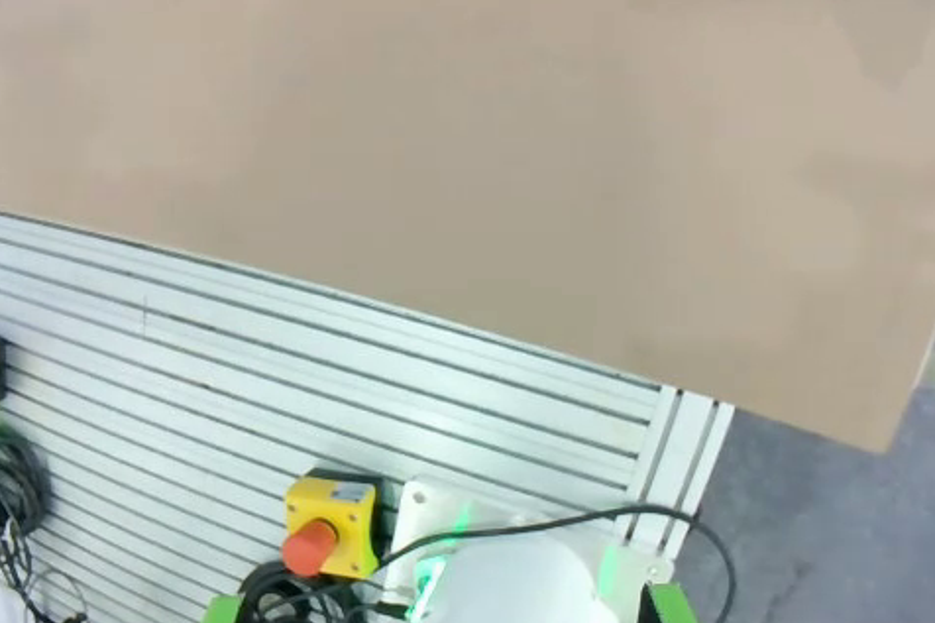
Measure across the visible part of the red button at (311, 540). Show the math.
Physical size ≈ 4.9 cm
Opposite edges: (293, 570), (325, 520)
Size in the image = √((325 - 293)² + (570 - 520)²) = 59 px
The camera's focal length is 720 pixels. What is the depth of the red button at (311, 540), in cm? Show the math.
Depth = focal length · physical size / size in the image = 720 · 4.9 / 59 = 59.8 cm
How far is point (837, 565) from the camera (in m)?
1.290
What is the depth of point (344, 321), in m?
0.593
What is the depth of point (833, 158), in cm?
32.4
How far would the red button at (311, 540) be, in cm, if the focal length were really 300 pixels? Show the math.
Depth = focal length · physical size / size in the image = 300 · 4.9 / 59 = 24.9 cm
